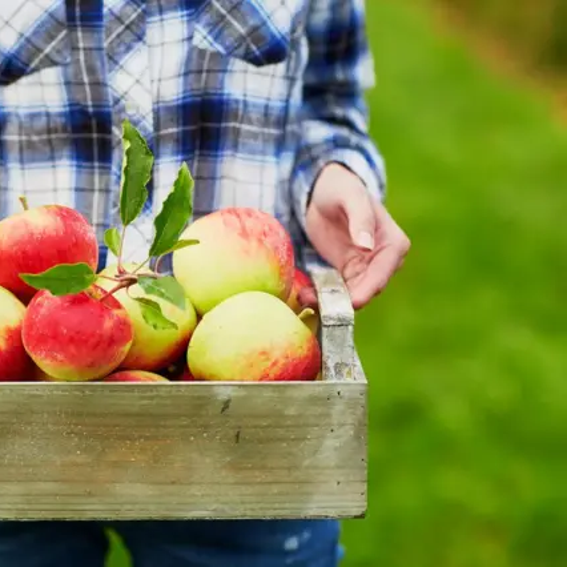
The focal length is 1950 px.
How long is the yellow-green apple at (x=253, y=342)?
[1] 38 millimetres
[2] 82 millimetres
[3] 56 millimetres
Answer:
[2] 82 millimetres
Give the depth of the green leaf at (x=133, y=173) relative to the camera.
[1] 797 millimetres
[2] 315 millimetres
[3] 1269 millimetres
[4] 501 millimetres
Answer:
[3] 1269 millimetres
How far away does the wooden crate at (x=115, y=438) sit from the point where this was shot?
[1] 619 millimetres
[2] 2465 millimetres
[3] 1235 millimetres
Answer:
[3] 1235 millimetres
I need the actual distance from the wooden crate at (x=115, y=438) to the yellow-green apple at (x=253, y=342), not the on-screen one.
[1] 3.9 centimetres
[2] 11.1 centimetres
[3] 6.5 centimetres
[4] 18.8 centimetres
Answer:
[2] 11.1 centimetres
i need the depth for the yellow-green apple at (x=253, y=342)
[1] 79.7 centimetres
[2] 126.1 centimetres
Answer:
[2] 126.1 centimetres
